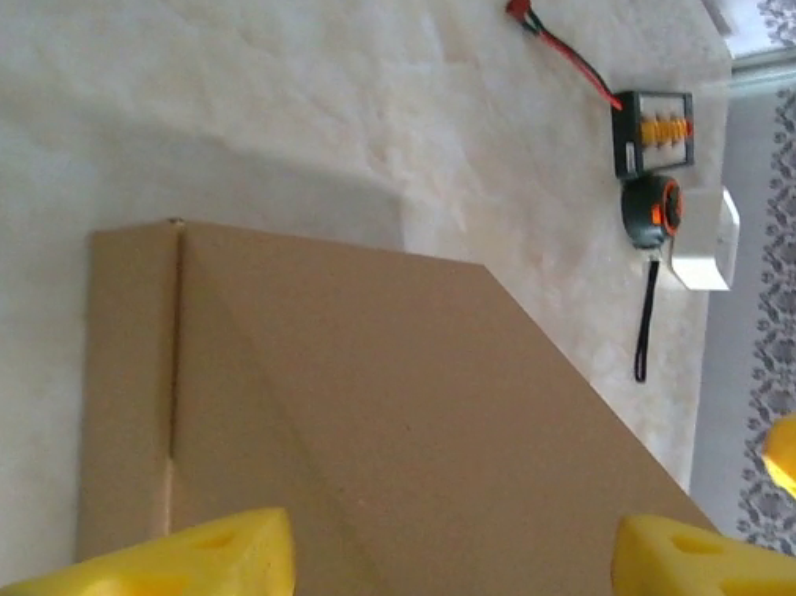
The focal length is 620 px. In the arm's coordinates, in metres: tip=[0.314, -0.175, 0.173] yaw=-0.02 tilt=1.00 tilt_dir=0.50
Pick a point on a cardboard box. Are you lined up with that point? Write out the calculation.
Cardboard box: at (376, 393)
Spot straight below the gripper: (41, 417)
Gap right in the image ≈ 0.045 m
Gap up in the image ≈ 0.012 m
Image right, in the arm's axes = (cos(yaw), sin(yaw)) = (cos(-0.02), sin(-0.02)) = (1.000, -0.020)
Image up, in the arm's axes = (-sin(yaw), cos(yaw)) = (0.020, 1.000)
Move = gap right × image right + gap up × image up = 0.045 × (1.000, -0.020) + 0.012 × (0.020, 1.000) = (0.045, 0.011) m
Goal = tip + move = (0.314, -0.175) + (0.045, 0.011) = (0.359, -0.164) m
Distance to move = √(0.045² + 0.011²) = 0.046 m
Lined up (within 0.02 m)? 0.046 ≥ 0.02, so no
